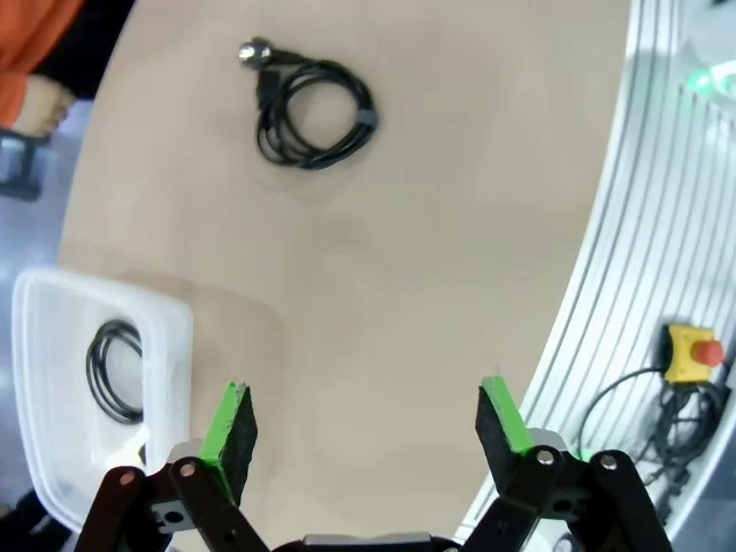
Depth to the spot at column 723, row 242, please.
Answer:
Looks like 48.6 centimetres.
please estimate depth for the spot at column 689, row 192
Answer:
48.6 centimetres or so.
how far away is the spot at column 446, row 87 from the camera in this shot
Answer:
That's 37.8 centimetres.
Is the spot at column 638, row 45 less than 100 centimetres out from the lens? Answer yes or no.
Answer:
yes
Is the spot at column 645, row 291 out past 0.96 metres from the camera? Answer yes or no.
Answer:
no
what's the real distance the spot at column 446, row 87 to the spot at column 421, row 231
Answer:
It's about 14.8 centimetres.
